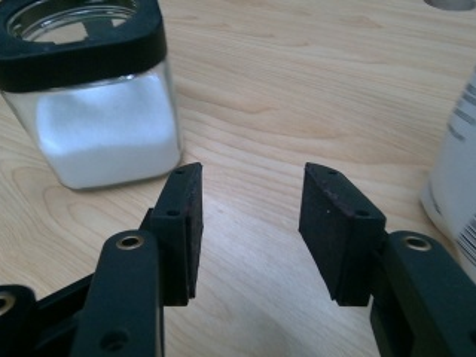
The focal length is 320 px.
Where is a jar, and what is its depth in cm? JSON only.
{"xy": [72, 54], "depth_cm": 11.8}
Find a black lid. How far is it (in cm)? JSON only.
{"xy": [27, 66], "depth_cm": 11.7}
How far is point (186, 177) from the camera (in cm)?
9.4
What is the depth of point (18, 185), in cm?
18.4
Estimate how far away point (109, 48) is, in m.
0.12
